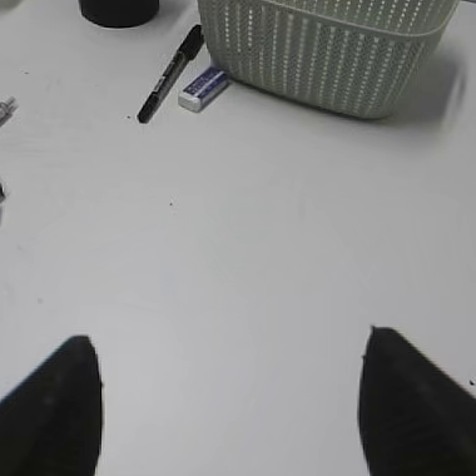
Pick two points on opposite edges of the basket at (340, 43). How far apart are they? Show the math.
Physical size ≈ 18.5 cm
Edge pixels: (208, 46), (435, 46)
Size in pixels = 435 - 208 = 227 px
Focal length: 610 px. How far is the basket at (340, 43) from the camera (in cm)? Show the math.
Distance = focal length · physical size / size in pixels = 610 · 18.5 / 227 = 49.7 cm
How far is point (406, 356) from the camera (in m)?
0.106
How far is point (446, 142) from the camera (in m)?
0.505
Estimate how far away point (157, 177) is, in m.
0.467
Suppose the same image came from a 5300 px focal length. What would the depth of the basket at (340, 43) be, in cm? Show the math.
Distance = focal length · physical size / size in pixels = 5300 · 18.5 / 227 = 431.9 cm
